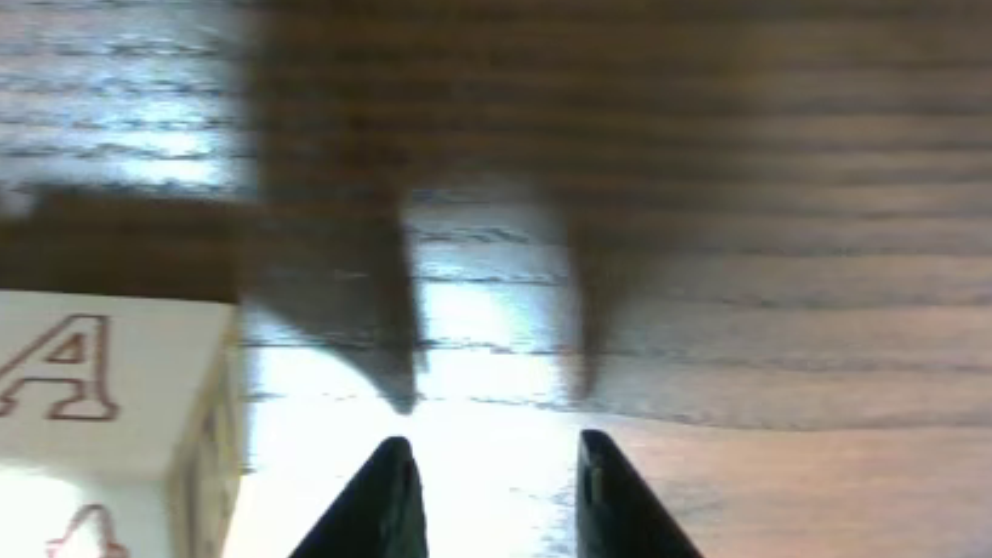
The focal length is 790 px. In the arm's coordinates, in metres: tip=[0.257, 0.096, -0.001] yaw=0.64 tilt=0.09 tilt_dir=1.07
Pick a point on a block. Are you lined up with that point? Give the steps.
Block: pixel (23, 476)
Going straight down, the gripper lands at: (473, 438)
Offset right in the picture ≈ -0.043 m
Offset up in the picture ≈ 0.019 m, ignoring height (the point only appears below the landing spot because of the viewpoint)
Picture right, in the arm's axes = (cos(yaw), sin(yaw)) = (cos(0.64), sin(0.64)) = (0.802, 0.597)
Picture up, in the arm's axes = (-sin(yaw), cos(yaw)) = (-0.597, 0.802)
Move = offset right × picture right + offset up × picture up = -0.043 × (0.802, 0.597) + 0.019 × (-0.597, 0.802) = (-0.046, -0.010) m
Target = tip + move = (0.257, 0.096) + (-0.046, -0.010) = (0.211, 0.086) m
Distance to move = √((-0.046)² + (-0.010)²) = 0.047 m
Lined up (within 0.02 m)? 0.047 ≥ 0.02, so no
